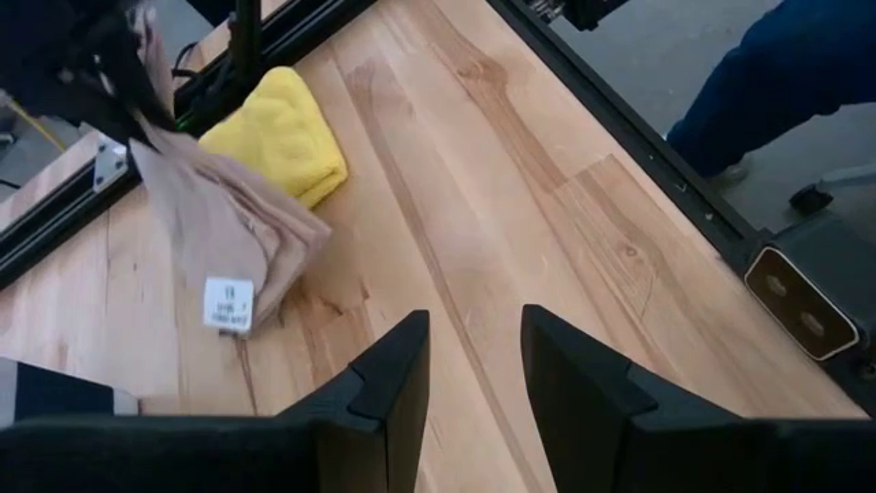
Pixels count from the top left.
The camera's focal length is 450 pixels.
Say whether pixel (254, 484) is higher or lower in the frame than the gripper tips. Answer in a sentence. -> Pixel (254, 484) is lower in the frame.
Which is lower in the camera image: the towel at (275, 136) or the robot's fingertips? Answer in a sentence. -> The robot's fingertips are lower in the camera image.
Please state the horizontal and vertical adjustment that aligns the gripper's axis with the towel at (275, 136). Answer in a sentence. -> The horizontal and vertical correction to target the towel at (275, 136) is 16 centimetres left and 2 centimetres up.
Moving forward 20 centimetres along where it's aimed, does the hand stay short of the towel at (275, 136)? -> yep
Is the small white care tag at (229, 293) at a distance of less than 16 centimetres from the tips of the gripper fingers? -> nope
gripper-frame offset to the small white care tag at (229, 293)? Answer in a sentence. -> In the gripper's frame, the offset from the fingertips to the small white care tag at (229, 293) is 16 centimetres left, 8 centimetres down and 19 centimetres forward.
